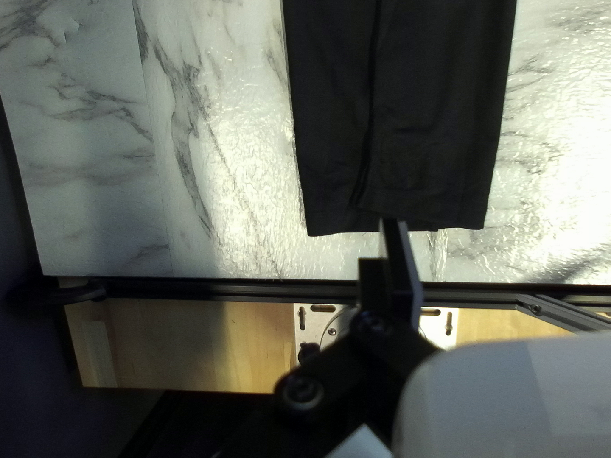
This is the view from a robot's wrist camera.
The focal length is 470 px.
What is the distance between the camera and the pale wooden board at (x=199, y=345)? The pale wooden board at (x=199, y=345) sits about 57.4 cm away.
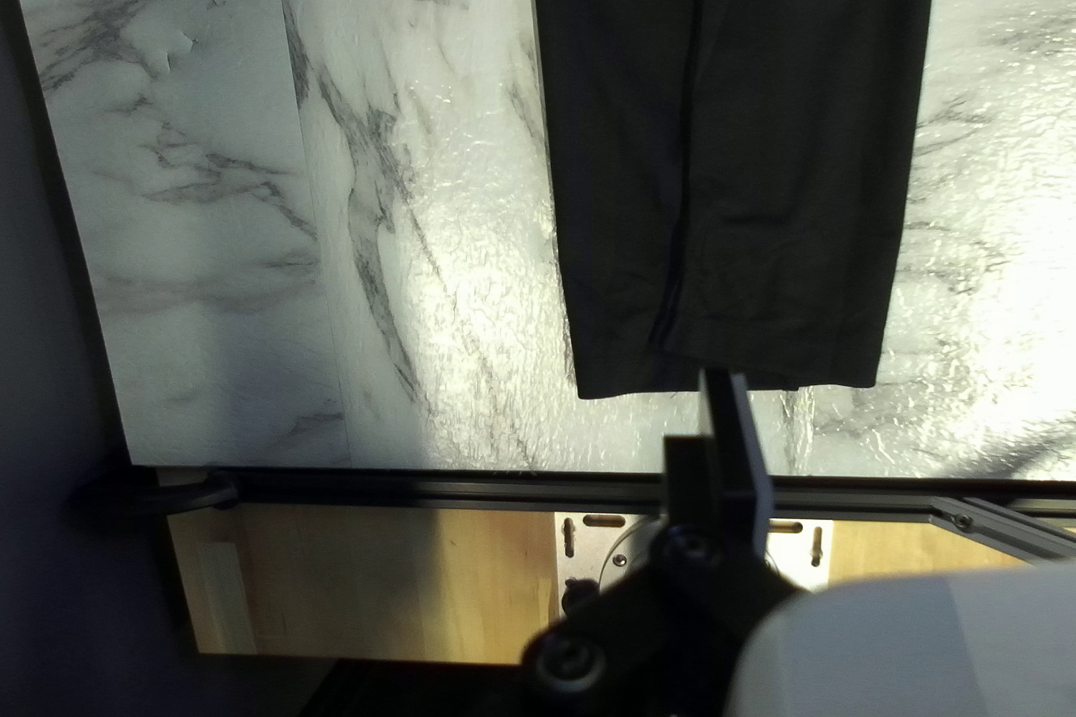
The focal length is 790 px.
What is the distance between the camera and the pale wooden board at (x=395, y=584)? The pale wooden board at (x=395, y=584) sits about 57.4 cm away.
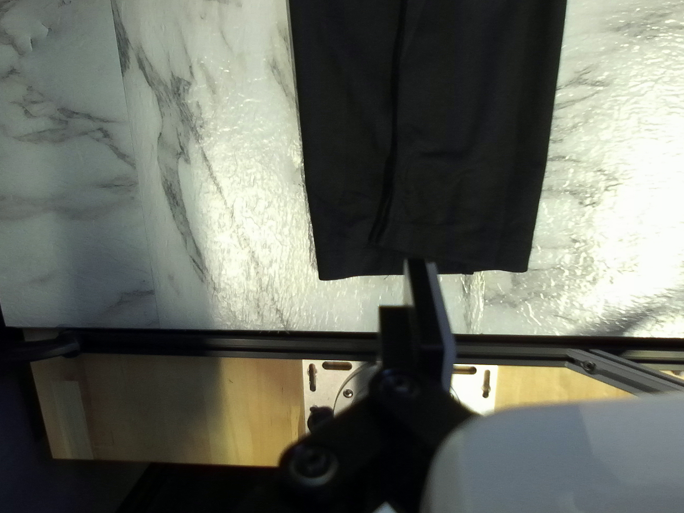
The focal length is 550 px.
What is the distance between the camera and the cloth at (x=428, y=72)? The cloth at (x=428, y=72) sits about 43.3 cm away.
